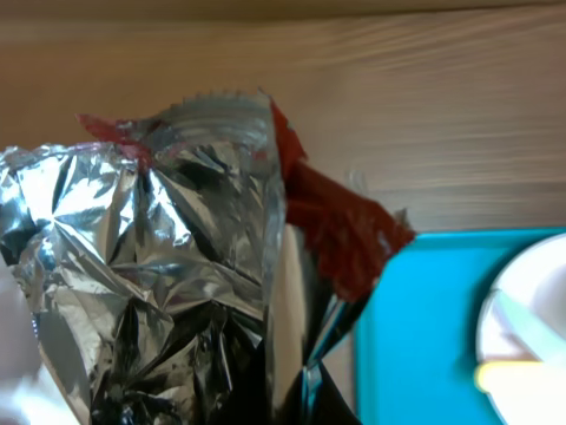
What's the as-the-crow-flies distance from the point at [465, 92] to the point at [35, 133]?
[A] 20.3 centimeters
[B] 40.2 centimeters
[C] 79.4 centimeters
B
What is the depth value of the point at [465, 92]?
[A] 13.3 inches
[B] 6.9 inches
A
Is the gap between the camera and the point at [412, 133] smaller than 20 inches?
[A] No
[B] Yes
B
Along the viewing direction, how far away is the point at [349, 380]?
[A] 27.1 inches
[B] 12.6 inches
B
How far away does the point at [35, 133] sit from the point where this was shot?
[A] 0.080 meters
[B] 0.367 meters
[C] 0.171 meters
B
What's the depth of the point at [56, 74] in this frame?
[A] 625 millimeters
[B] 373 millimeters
B
